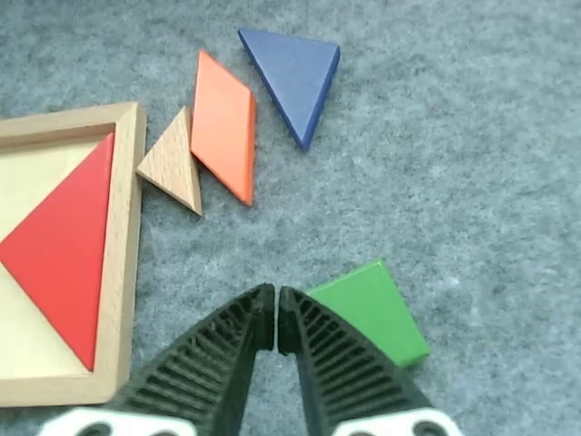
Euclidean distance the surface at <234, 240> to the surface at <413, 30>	0.12 metres
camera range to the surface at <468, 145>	0.16 metres
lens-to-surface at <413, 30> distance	0.18 metres
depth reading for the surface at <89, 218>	0.16 metres
